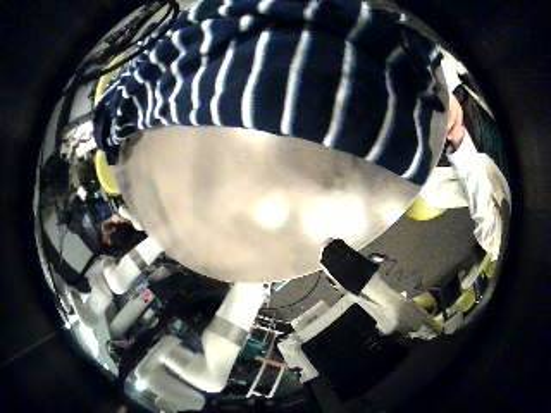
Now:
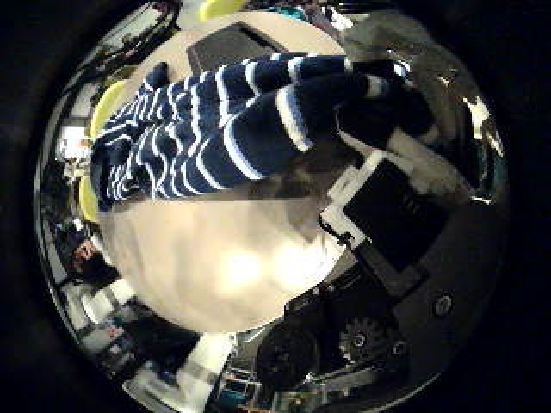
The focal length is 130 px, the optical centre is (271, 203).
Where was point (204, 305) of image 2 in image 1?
[238, 246]
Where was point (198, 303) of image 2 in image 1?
[231, 244]
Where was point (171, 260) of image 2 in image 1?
[193, 187]
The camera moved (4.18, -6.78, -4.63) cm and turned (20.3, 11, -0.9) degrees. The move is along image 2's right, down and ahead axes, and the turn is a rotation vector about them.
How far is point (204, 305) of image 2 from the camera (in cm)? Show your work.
In image 1: (238, 246)
Lens distortion: too large to triangulate
Depth: about 16.9 cm
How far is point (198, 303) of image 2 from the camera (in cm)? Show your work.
In image 1: (231, 244)
Lens distortion: too large to triangulate
Depth: about 17.1 cm
